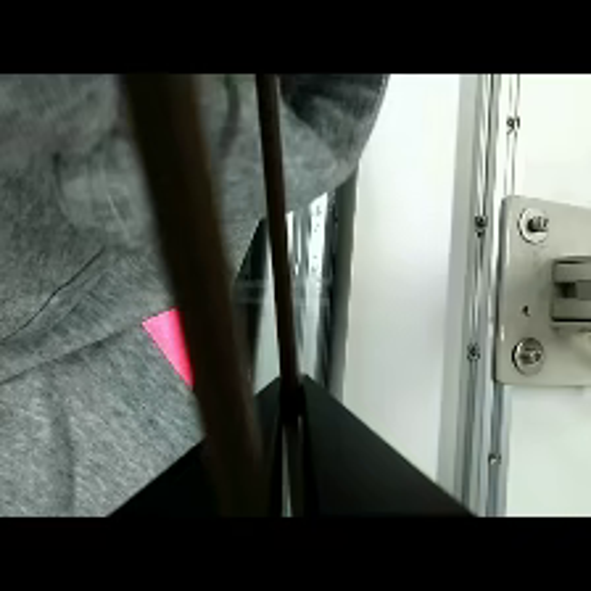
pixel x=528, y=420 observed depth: 354 millimeters
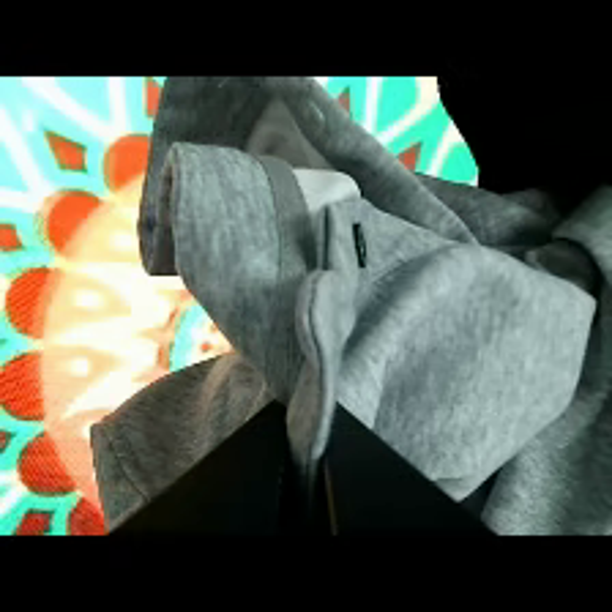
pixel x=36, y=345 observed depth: 262 millimeters
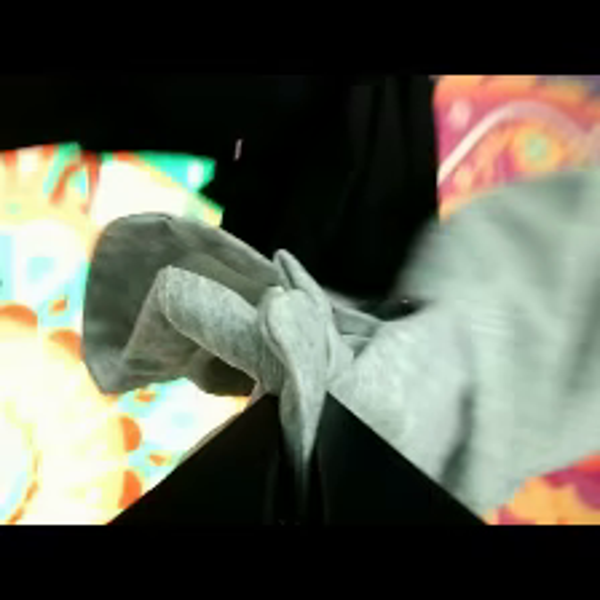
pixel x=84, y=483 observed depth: 404 millimeters
